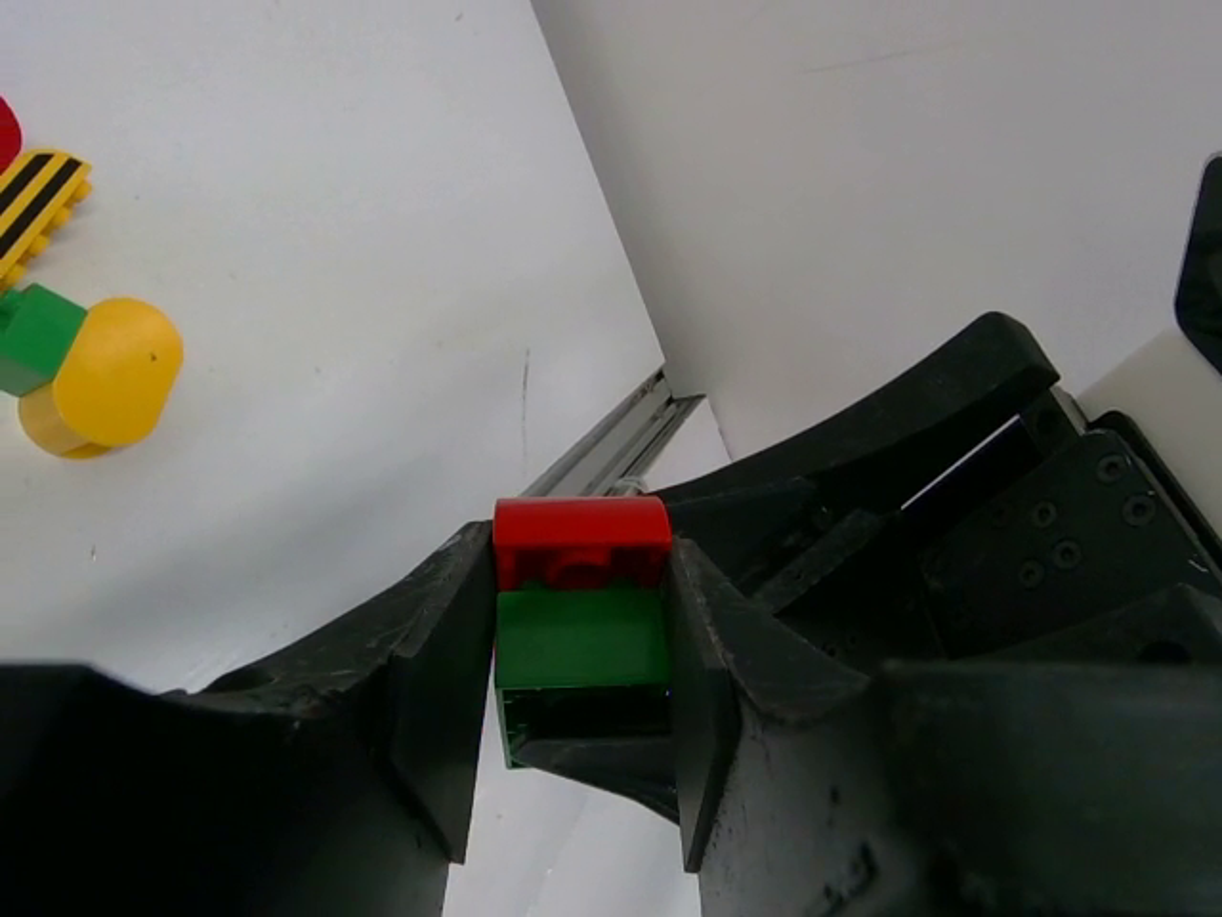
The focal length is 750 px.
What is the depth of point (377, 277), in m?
0.452
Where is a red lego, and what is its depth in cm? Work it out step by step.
Pixel: (583, 543)
Edges: (495, 545), (671, 541)
Size in the image = sqrt((671 - 495)^2 + (545 - 541)^2) = 176 px
True size ≈ 3.2 cm
Distance = focal length * true size / size in the image = 750 * 3.2 / 176 = 13.6 cm
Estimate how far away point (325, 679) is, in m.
0.074
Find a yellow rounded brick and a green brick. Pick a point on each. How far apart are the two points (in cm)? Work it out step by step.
Yellow rounded brick: at (104, 400), depth ≈ 28.3 cm
Green brick: at (41, 323), depth ≈ 27.0 cm
Difference across the image ≈ 3.0 cm
Depth difference = 28.3 - 27.0 = 1.3 cm
Straight-line distance = sqrt(difference across the image^2 + depth difference^2) = sqrt(3.0^2 + 1.3^2) = 3.3 cm
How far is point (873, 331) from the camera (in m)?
0.706
